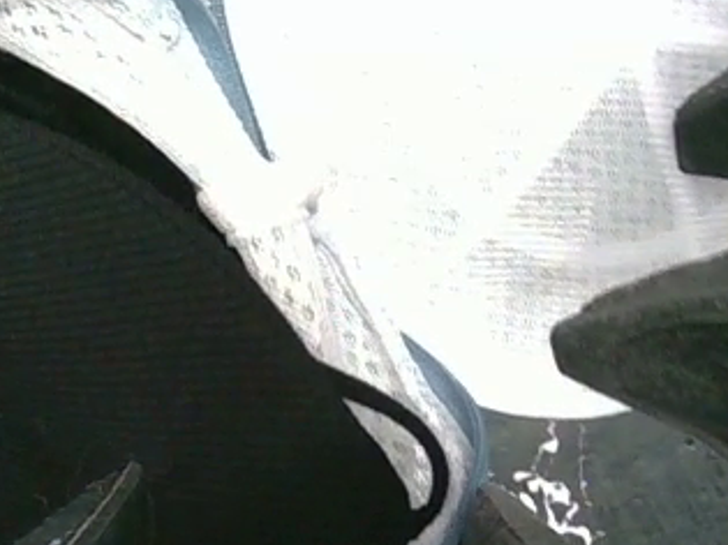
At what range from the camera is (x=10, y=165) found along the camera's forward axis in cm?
15.0

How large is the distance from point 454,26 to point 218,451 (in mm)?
94

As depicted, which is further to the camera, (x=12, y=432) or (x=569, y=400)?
(x=569, y=400)

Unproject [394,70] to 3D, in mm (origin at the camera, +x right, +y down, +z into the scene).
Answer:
(5, -38, 198)

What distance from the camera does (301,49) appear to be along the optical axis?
7.80 inches

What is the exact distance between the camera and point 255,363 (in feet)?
0.501

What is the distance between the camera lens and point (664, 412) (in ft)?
0.527

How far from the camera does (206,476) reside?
0.504ft

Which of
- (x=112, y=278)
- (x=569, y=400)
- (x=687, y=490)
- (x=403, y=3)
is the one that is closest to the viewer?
(x=112, y=278)

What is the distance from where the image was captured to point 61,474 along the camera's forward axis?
155mm

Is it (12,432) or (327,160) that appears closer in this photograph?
(12,432)

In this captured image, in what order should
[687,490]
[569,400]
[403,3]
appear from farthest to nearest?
1. [687,490]
2. [569,400]
3. [403,3]

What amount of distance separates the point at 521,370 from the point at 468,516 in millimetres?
71

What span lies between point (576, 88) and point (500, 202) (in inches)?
1.01

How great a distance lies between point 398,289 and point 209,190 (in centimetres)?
6.6

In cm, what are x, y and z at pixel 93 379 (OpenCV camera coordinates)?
(-4.2, 1.7, 15.4)

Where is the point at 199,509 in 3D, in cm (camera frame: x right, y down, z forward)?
(-2.6, 3.7, 15.4)

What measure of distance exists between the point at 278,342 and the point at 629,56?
93 mm

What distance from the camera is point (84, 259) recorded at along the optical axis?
5.97 inches

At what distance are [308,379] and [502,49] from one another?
81 mm

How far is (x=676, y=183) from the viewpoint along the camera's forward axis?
0.205 metres

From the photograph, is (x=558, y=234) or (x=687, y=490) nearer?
(x=558, y=234)

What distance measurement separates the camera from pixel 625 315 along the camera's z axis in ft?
0.497
